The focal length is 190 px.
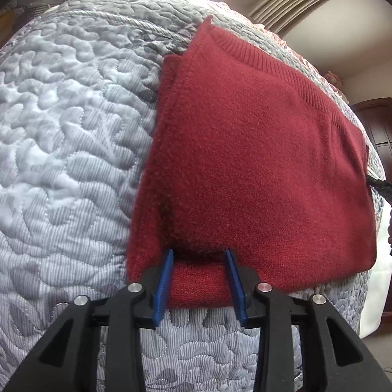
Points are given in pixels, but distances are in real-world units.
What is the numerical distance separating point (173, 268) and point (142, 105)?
11.9cm

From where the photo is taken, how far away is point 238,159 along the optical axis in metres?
0.14

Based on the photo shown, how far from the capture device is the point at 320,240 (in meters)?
0.17

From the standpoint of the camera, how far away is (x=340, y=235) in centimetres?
19.6

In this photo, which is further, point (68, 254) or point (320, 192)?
point (320, 192)

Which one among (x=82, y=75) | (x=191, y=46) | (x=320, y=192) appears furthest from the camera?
(x=320, y=192)

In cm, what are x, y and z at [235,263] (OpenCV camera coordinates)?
(2.2, 3.7, 9.7)

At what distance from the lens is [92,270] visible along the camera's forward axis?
8.5 centimetres

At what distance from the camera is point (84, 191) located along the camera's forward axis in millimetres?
93

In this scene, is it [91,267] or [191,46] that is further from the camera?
[191,46]

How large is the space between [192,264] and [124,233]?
5.0cm

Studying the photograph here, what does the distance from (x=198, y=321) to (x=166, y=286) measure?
5.7cm

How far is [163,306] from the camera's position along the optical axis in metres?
0.07

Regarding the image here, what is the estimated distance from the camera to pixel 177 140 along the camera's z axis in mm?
118

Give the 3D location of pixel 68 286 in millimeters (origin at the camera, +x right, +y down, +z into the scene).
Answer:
(-73, 50, 78)

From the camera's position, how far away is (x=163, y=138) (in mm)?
115

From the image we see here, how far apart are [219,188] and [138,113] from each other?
0.264 ft
